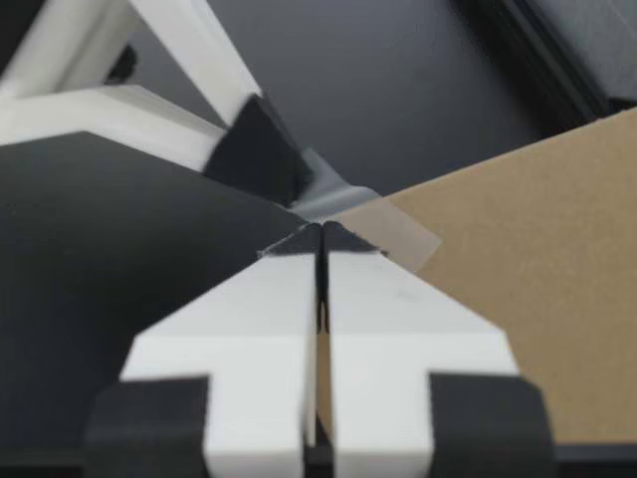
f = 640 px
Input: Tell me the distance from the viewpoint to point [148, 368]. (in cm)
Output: 6.4
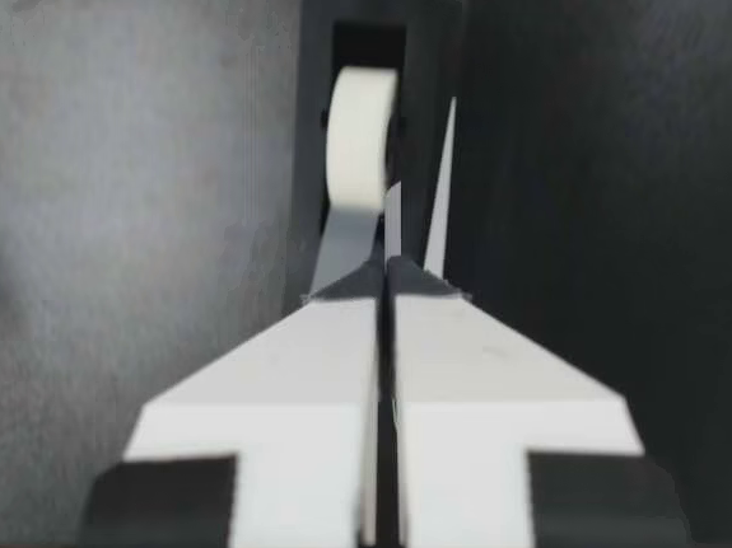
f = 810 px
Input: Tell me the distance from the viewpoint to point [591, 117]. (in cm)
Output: 34.0
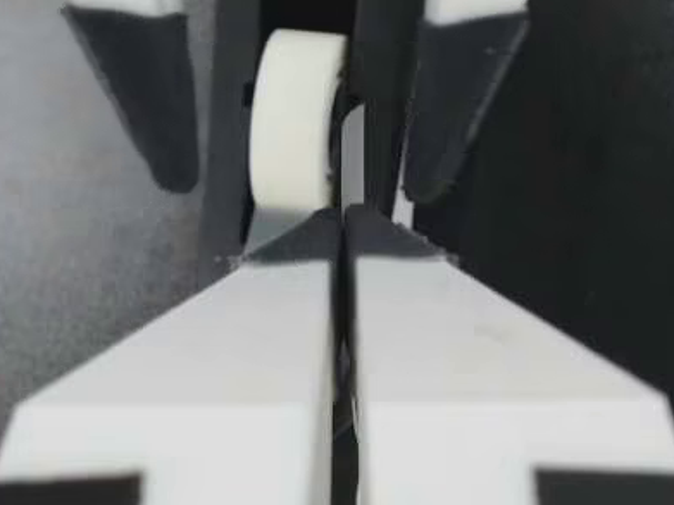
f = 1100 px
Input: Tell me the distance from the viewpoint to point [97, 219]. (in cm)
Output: 36.3
